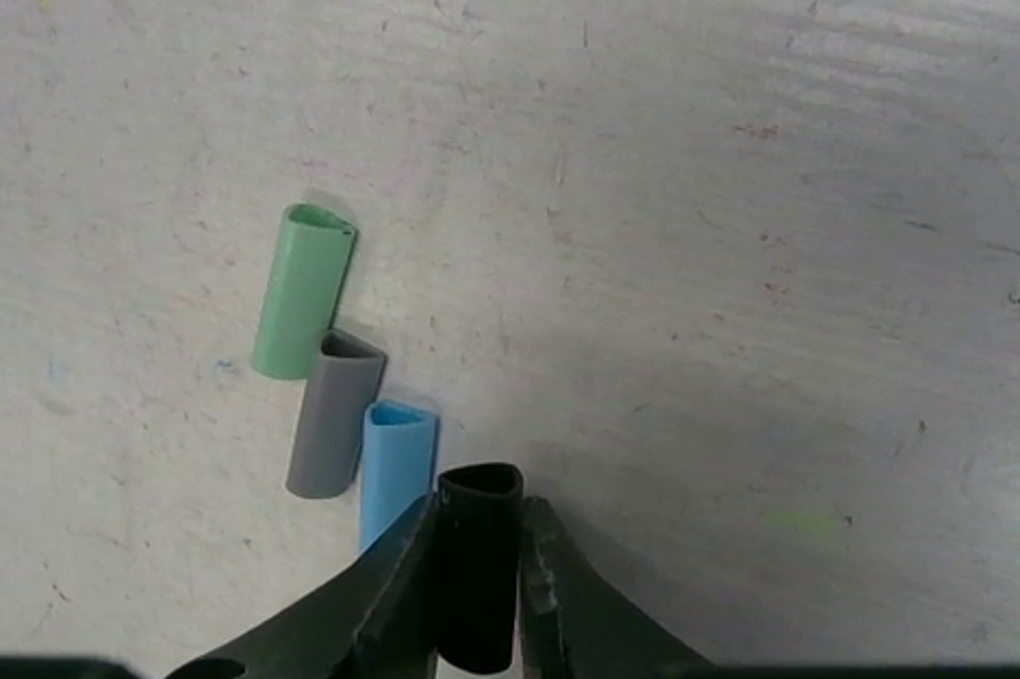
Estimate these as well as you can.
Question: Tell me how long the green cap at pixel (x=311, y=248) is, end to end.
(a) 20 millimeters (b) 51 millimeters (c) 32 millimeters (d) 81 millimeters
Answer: c

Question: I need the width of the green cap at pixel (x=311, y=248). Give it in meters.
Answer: 0.012 meters

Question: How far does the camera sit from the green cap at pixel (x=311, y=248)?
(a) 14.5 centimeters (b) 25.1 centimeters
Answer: a

